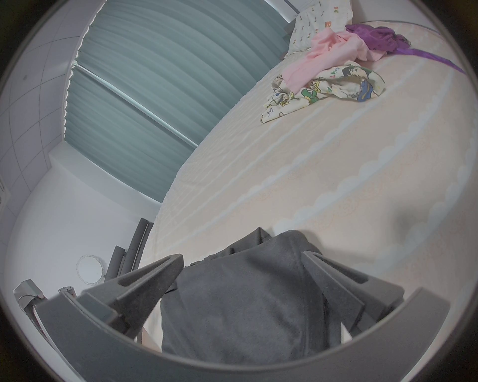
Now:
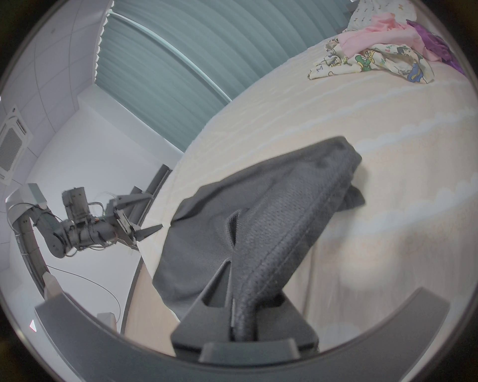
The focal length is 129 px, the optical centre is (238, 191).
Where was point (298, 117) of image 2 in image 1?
[259, 172]
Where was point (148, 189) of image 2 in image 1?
[131, 246]
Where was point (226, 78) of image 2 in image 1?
[189, 125]
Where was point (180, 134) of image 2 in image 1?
[154, 185]
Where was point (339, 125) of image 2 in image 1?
[298, 180]
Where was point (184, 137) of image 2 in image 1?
[158, 187]
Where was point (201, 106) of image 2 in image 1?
[170, 155]
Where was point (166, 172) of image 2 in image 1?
[146, 226]
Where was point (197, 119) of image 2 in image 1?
[168, 168]
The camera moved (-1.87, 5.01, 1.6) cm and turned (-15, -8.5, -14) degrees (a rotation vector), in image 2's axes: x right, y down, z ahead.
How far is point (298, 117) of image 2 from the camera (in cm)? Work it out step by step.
In image 1: (259, 172)
Lens distortion: too large to triangulate
Estimated depth ≈ 19.2 cm
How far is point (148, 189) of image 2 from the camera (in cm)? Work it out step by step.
In image 1: (131, 246)
Lens distortion: too large to triangulate
Estimated depth ≈ 199.4 cm
